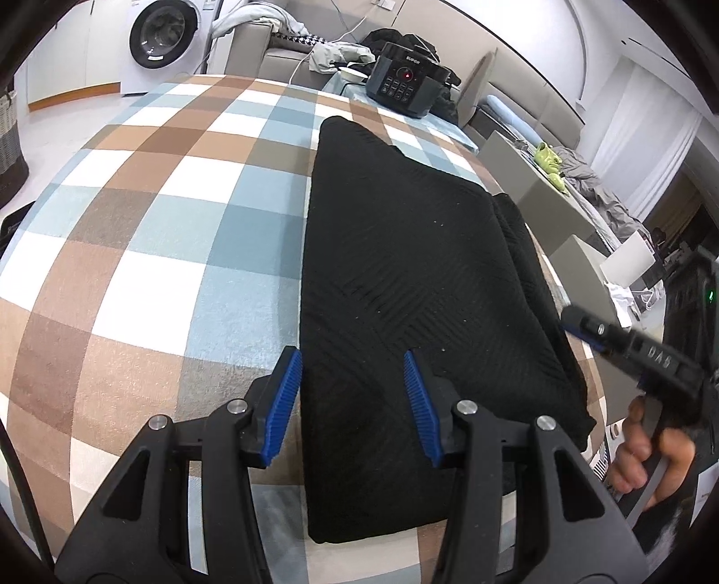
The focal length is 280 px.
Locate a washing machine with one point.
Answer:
(162, 40)

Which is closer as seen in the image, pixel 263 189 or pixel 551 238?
pixel 263 189

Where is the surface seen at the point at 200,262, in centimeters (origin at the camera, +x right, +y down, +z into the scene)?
(-10.5, -1.6, 17.3)

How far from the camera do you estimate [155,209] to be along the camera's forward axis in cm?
18.1

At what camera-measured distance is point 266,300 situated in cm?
17.8

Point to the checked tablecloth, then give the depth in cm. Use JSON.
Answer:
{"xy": [157, 234], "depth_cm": 17.0}

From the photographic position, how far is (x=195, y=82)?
1.148 ft

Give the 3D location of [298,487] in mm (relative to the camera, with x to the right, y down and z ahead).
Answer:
(-29, 108, 119)

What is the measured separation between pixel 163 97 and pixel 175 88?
0.170 feet

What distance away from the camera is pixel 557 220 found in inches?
29.18

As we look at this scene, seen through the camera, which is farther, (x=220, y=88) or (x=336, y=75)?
(x=336, y=75)

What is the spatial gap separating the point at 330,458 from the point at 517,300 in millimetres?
216

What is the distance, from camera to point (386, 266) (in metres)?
0.203

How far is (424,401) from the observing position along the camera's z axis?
0.085m

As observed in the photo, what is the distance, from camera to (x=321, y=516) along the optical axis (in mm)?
95

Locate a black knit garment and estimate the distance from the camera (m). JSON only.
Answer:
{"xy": [404, 279], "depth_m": 0.204}

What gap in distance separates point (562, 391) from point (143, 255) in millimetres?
374

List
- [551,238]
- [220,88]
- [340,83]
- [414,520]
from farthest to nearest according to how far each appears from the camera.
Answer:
[340,83]
[551,238]
[220,88]
[414,520]

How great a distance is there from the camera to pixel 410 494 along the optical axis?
116mm

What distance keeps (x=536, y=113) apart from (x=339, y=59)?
6.835 ft

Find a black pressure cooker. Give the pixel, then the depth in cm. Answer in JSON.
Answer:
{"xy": [404, 83], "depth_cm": 78.7}
